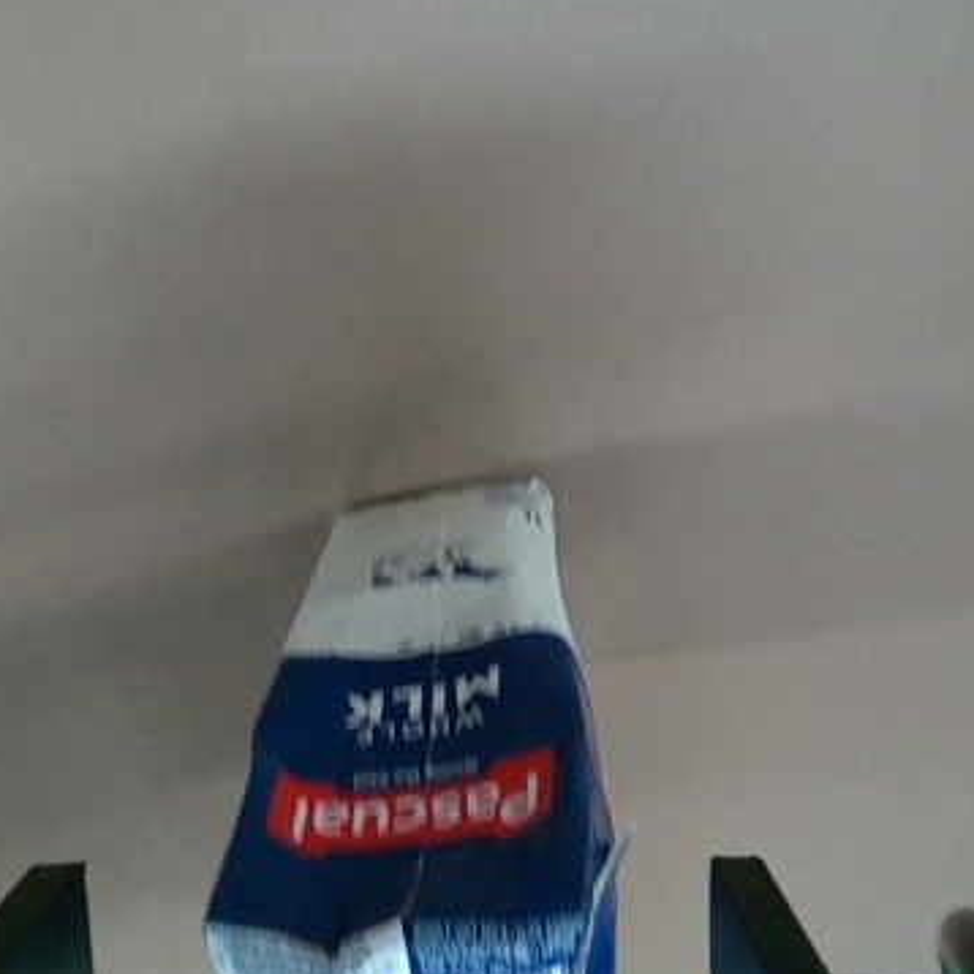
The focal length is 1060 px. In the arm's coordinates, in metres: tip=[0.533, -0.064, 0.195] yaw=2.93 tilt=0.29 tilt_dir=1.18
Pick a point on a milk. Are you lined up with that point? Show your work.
Milk: at (423, 787)
Where the gripper would land: (461, 436)
Offset right in the picture ~ 0.000 m
Offset up in the picture ~ -0.012 m
Picture right, in the arm's axes = (cos(yaw), sin(yaw)) = (cos(2.93), sin(2.93)) = (-0.978, 0.210)
Picture up, in the arm's axes = (-sin(yaw), cos(yaw)) = (-0.210, -0.978)
Move = offset right * picture right + offset up * picture up = 0.000 * (-0.978, 0.210) + (-0.012) * (-0.210, -0.978) = (0.003, 0.012) m
New position = tip + move = (0.533, -0.064) + (0.003, 0.012) = (0.536, -0.052) m
Length of the move = sqrt(0.003**2 + 0.012**2) = 0.012 m
Lined up (within 0.02 m)? 0.012 < 0.02, so yes
